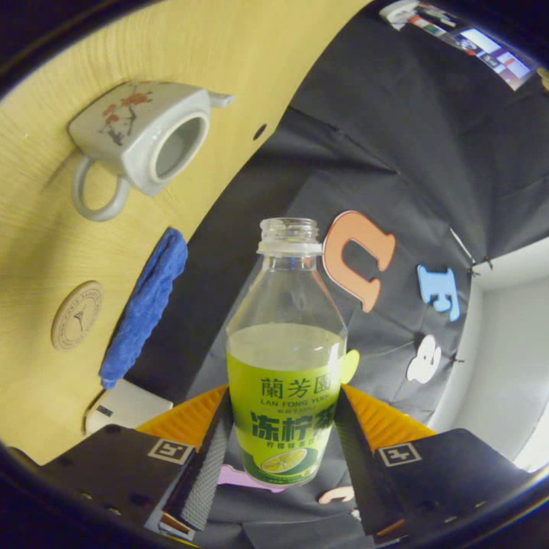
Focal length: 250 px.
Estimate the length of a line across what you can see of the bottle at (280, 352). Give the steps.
Real size ≈ 5.5 cm
Opposite edges: (226, 352), (344, 352)
Size in the image = 344 − 226 = 118 px
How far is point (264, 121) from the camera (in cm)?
49.9
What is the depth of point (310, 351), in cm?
10.2
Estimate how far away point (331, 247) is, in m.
0.799
